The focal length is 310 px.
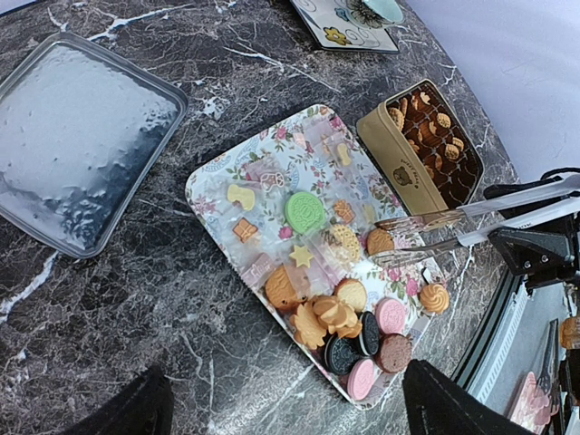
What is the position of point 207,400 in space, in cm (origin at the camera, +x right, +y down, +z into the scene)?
(-6.2, 15.3, 22.7)

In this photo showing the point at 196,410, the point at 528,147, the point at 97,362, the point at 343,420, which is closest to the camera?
the point at 97,362

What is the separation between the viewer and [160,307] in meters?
0.232

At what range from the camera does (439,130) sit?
0.412 metres

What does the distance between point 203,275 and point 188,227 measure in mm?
43

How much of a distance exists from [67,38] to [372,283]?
0.433 meters

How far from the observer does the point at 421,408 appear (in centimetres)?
7.7

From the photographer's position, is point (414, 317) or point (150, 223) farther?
point (414, 317)

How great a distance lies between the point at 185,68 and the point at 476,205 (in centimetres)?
32.3

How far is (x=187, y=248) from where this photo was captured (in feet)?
0.838

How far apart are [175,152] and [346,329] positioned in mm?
224

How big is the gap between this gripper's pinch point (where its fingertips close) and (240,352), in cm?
17.5

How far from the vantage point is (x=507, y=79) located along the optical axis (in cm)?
61.5

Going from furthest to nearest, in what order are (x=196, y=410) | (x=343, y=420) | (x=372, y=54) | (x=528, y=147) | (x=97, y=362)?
(x=528, y=147) > (x=372, y=54) > (x=343, y=420) > (x=196, y=410) > (x=97, y=362)

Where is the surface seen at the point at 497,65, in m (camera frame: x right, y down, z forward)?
(0.574, -0.407, 0.620)

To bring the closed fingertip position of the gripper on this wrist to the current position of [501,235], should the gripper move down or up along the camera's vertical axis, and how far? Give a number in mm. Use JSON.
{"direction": "up", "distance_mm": 41}

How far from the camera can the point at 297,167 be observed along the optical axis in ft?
1.067

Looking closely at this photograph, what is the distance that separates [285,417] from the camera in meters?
0.251

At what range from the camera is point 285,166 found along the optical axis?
31.8 centimetres

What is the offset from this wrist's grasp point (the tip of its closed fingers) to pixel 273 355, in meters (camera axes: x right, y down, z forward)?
(-0.011, 0.070, 0.171)

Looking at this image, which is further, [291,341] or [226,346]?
[291,341]

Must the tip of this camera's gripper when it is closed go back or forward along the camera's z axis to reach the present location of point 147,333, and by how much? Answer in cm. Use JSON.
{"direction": "forward", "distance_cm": 12.9}

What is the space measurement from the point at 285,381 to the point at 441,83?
64.6 centimetres

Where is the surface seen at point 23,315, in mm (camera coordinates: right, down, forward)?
(-203, 76, 177)

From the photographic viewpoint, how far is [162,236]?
249 mm

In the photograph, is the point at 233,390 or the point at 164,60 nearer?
the point at 233,390

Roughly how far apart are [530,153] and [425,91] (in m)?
0.499
